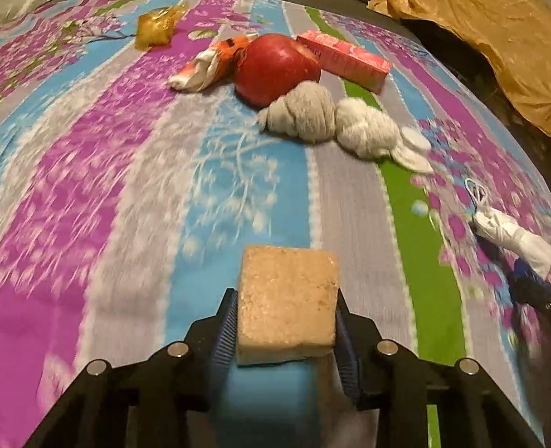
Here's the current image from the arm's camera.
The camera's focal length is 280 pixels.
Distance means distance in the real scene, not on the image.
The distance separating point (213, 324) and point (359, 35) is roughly 26 inches.
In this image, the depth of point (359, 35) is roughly 20 inches.
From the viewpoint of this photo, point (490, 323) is 6 inches away.
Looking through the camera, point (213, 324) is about 4 inches away.
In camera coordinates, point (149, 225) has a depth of 6 inches.
